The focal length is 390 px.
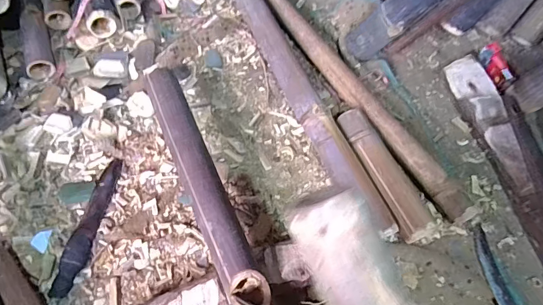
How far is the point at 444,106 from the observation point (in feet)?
2.841

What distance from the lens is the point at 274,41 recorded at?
824 mm

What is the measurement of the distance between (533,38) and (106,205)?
969 mm

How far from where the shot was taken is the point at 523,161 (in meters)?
0.729

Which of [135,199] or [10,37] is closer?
[135,199]

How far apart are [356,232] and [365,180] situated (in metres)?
0.402

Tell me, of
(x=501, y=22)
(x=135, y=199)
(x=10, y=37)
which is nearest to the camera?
(x=135, y=199)

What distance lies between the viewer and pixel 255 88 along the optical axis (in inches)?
32.48

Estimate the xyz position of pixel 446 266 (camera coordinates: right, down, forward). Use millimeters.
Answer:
(285, 190, 671)

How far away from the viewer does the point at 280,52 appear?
2.658 feet

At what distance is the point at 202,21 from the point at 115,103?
0.309 metres

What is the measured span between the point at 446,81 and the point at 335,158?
13.53 inches

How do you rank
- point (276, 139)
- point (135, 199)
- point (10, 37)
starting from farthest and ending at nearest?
point (10, 37), point (276, 139), point (135, 199)

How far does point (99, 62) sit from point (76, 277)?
446mm

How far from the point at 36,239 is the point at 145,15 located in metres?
0.545

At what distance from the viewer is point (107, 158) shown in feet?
2.269

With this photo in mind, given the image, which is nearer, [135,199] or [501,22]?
[135,199]

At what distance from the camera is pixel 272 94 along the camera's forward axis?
0.823m

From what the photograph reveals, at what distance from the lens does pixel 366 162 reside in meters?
0.711

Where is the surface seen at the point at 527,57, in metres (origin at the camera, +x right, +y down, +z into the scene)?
(0.565, -0.210, 0.955)

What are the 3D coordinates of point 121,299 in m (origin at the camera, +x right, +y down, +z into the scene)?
(-0.237, 0.233, 0.582)

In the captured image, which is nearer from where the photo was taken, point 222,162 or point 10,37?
point 222,162

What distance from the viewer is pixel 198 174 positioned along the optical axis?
59.4 centimetres
